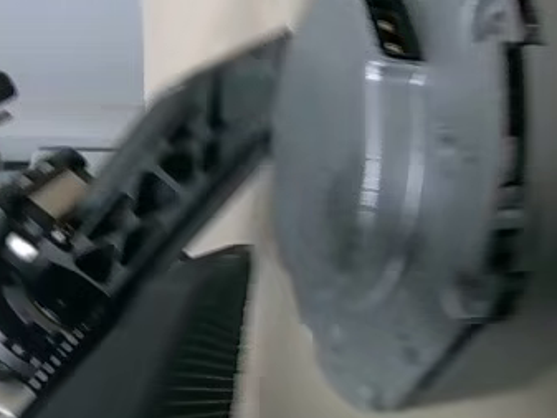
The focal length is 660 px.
the motor housing at <508, 184> to point <518, 55> dist (centimeters) ... 1.5
camera depth of the motor housing at <508, 184> (centimeters) ... 7.1
closer: point <157, 171> or point <518, 55> ... point <518, 55>
camera range to point <98, 354> (centimeters) ... 7.4
point <384, 263> observed depth (centimeters) ... 9.1
distance from camera to point <443, 362> (centimeters) ... 8.3
distance point <430, 220> to point <157, 171> (centimeters) ... 7.1
depth reading for point <430, 220> (centimeters) ... 8.4
